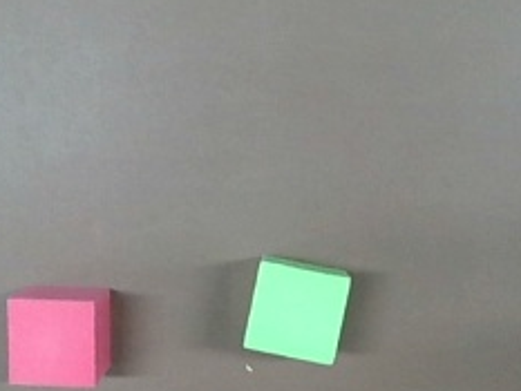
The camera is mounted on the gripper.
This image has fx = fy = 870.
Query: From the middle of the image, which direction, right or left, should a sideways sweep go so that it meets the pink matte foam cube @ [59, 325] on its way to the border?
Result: Left
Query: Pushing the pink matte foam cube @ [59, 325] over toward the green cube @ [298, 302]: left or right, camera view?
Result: Right
